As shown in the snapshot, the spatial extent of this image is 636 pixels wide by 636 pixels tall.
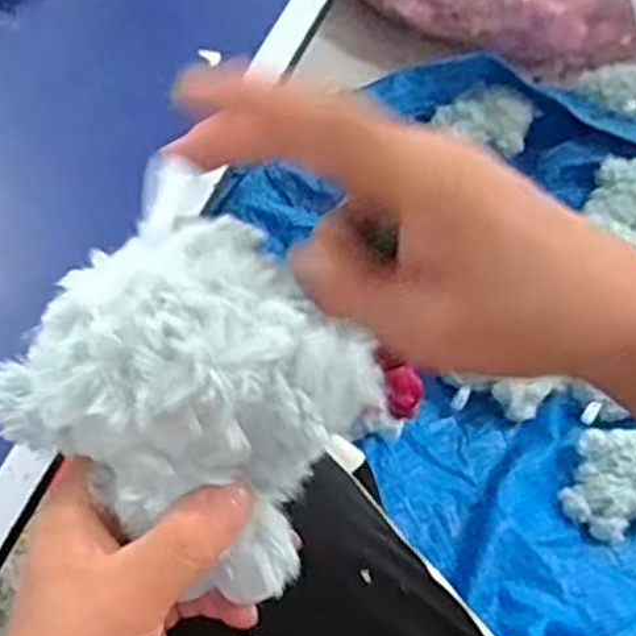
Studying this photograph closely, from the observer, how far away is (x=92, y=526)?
0.283 meters

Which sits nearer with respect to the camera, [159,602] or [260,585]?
[159,602]

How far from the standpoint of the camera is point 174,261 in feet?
0.875

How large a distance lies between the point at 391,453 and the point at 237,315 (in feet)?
2.504

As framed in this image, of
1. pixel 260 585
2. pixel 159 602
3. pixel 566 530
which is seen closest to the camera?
pixel 159 602

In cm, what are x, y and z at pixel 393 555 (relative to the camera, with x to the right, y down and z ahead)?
(3.9, 12.4, 43.5)

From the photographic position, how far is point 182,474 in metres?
0.270

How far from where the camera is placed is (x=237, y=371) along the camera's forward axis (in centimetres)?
25.8

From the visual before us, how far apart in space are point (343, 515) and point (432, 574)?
73 millimetres

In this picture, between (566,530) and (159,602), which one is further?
(566,530)

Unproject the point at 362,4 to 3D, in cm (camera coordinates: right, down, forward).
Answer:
(5.1, -44.7, 135.8)

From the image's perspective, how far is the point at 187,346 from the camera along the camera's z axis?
25.5 cm

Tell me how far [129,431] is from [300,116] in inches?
4.26

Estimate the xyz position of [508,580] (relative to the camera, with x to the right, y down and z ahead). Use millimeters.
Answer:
(203, 286, 920)

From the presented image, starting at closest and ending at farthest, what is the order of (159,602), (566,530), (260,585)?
(159,602) < (260,585) < (566,530)

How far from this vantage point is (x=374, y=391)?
0.905ft

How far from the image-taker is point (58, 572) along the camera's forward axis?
267mm

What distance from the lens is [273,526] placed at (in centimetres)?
29.1

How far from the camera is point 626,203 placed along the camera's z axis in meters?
1.210

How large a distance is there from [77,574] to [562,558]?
2.646ft

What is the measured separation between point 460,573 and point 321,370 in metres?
0.727

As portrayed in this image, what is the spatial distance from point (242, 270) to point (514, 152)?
104.1cm
